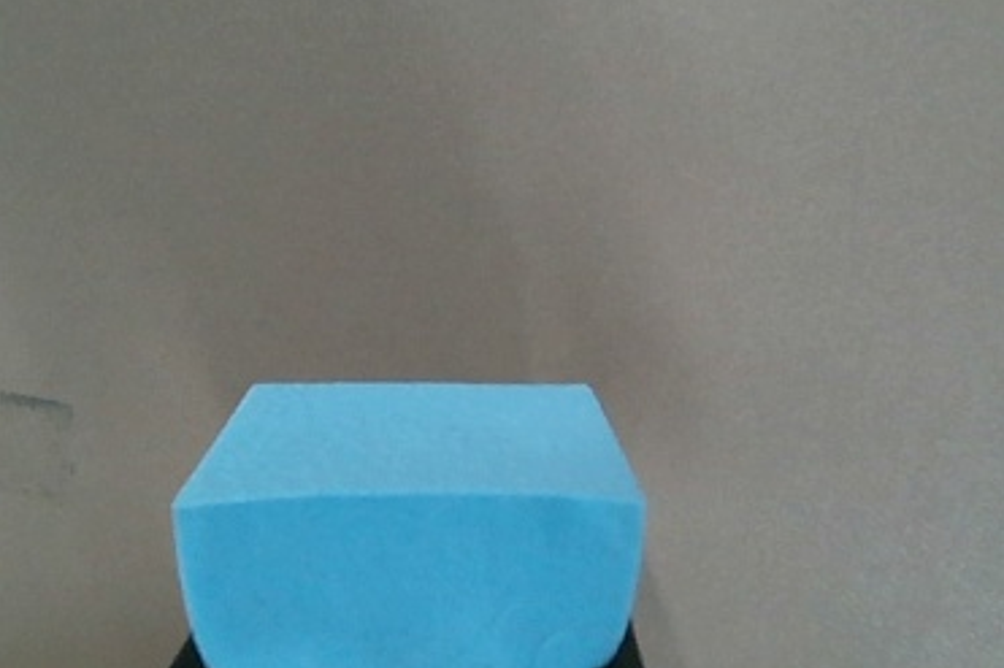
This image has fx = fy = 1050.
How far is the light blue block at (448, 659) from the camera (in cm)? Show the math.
Physical size ≈ 5.0 cm
Endpoints: (207, 659), (604, 659)
Size in the image = 604 - 207 = 397 px
Depth = focal length * physical size / size in the image = 1050 * 5.0 / 397 = 13.2 cm
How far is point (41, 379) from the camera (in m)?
0.251
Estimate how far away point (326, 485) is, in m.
0.129
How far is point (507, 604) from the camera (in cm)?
13.0
